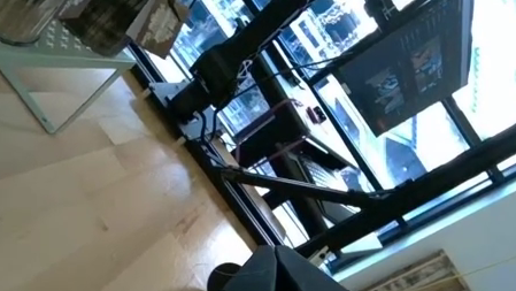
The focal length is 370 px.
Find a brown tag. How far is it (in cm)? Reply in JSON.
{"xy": [155, 28], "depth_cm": 32.6}
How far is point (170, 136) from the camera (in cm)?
68.6
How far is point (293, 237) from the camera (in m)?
0.930
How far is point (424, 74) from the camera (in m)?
1.181
